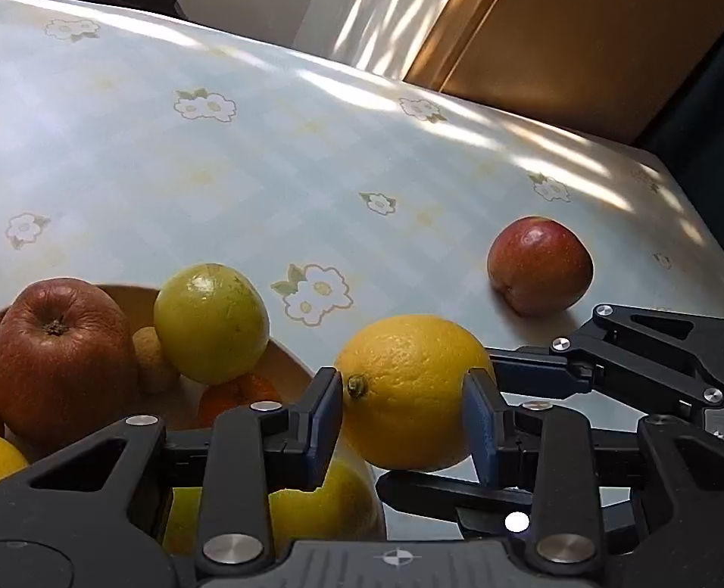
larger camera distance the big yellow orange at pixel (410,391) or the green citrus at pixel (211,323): The green citrus
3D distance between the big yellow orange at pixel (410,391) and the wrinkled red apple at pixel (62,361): 11.4 centimetres
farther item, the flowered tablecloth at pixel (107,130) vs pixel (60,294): The flowered tablecloth at pixel (107,130)
